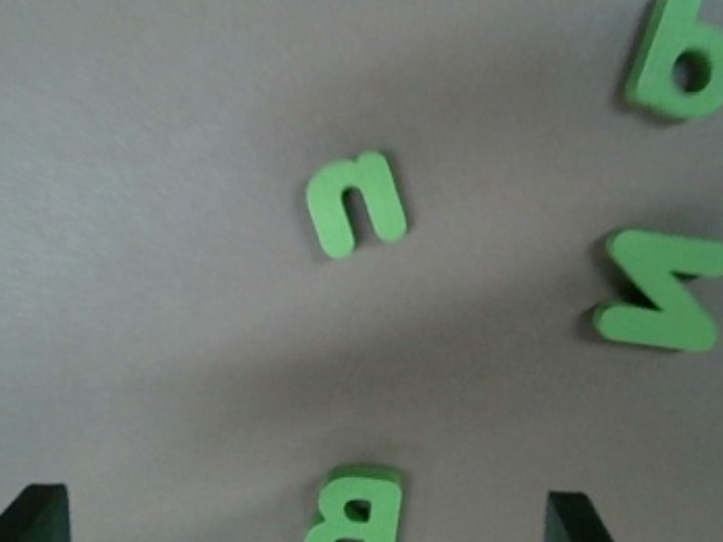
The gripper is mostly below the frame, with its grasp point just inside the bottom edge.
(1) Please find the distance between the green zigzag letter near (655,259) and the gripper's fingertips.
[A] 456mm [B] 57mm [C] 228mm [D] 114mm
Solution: D
